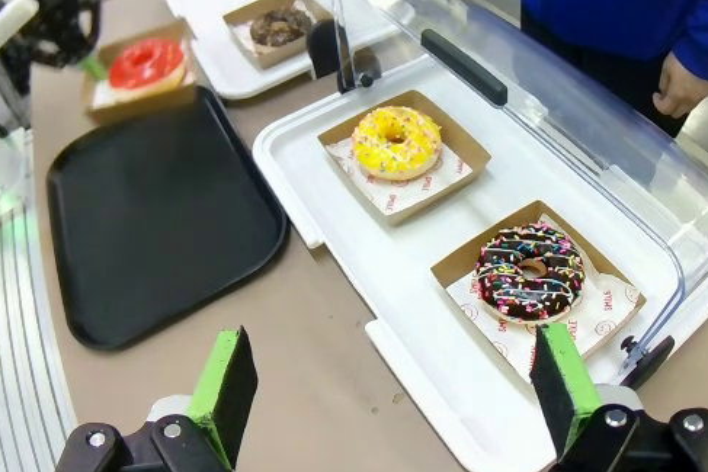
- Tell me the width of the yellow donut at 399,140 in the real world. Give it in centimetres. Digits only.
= 9.1
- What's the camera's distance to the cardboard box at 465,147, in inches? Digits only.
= 21.8
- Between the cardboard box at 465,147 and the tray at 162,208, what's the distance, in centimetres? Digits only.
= 34.8
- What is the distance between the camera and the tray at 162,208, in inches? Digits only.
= 21.5
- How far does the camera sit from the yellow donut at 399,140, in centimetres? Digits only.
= 55.8
